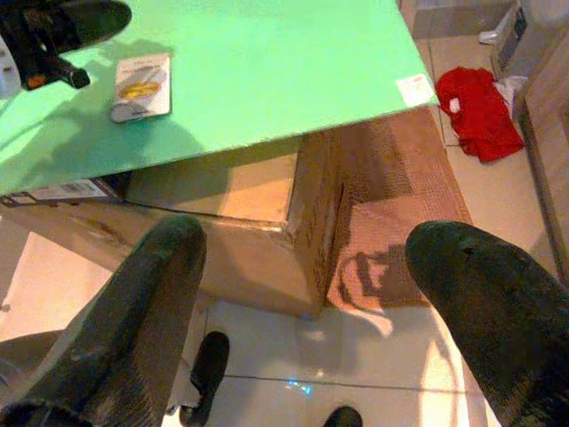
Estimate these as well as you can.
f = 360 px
If I'm looking through this camera, how far away is the point at (308, 240)?
Options: 395 mm | 241 mm
395 mm
In terms of depth, which comes first from the camera: the flat key card packet at (142, 86) or the point at (516, 346)?
Options: the flat key card packet at (142, 86) | the point at (516, 346)
the point at (516, 346)
Please verify whether the lens is less than 500 mm from the cardboard box at (232, 231).
Options: No | Yes
Yes
So how far away from us is the point at (100, 25) in this picture?
Options: 418 mm | 245 mm
245 mm
Estimate depth: the point at (310, 381).
Options: 675 mm | 342 mm
675 mm
